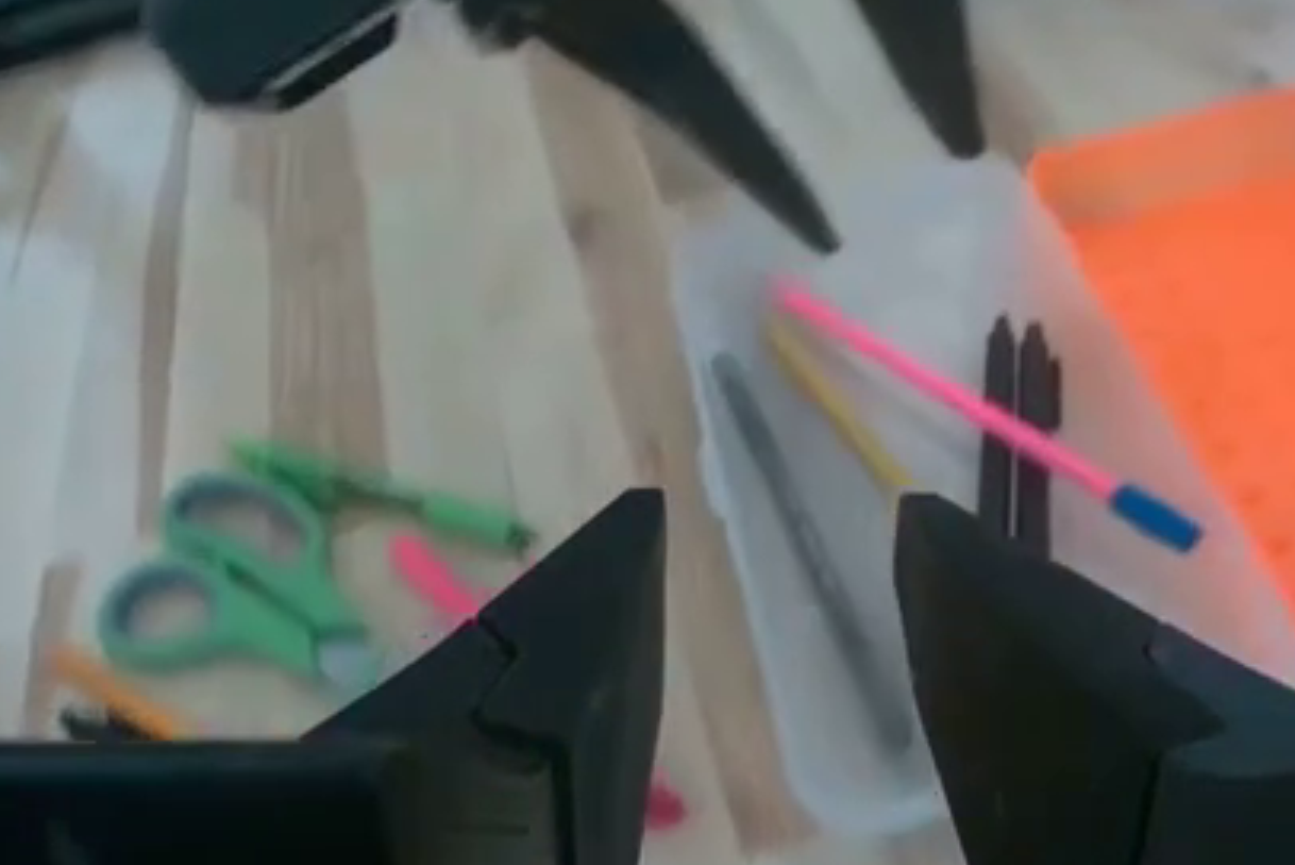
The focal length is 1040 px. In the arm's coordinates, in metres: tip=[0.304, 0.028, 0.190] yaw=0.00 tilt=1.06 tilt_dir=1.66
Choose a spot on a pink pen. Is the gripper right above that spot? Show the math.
Pink pen: pixel (971, 410)
Going straight down, the gripper lands: below the image
Gap right in the image ≈ 0.053 m
Gap up in the image ≈ 0.144 m
Image right, in the arm's axes = (cos(yaw), sin(yaw)) = (cos(0.00), sin(0.00)) = (1.000, 0.000)
Image up, in the arm's axes = (-sin(yaw), cos(yaw)) = (0.000, 1.000)
Move = gap right × image right + gap up × image up = 0.053 × (1.000, 0.000) + 0.144 × (0.000, 1.000) = (0.053, 0.144) m
New position = tip + move = (0.304, 0.028) + (0.053, 0.144) = (0.357, 0.172) m
Distance to move = √(0.053² + 0.144²) = 0.153 m
Lined up (within 0.02 m)? 0.153 ≥ 0.02, so no
